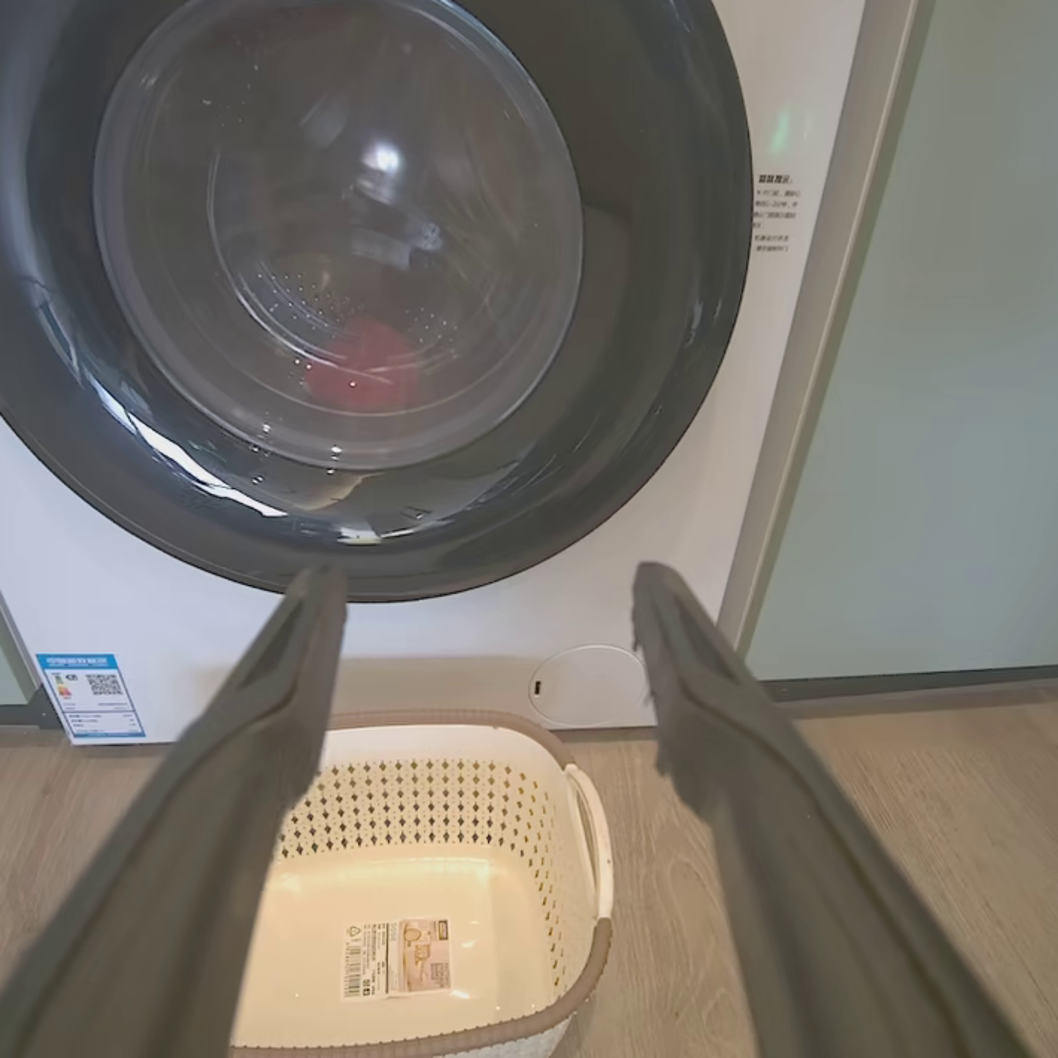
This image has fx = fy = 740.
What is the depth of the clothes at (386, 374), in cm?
50.9
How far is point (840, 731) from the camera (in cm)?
76.1
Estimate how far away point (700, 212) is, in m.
0.419
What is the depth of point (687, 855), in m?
0.634
